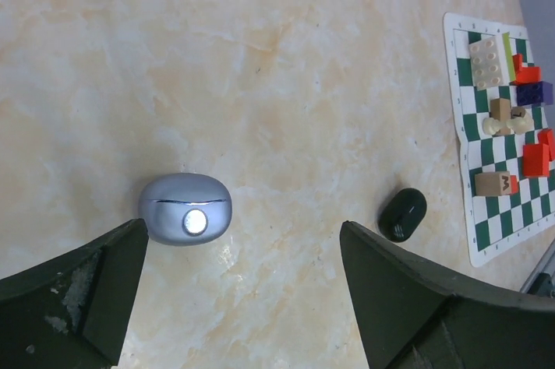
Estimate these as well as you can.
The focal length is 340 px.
The tan block at pixel [491, 182] sits 17 in from the gripper's fingertips.
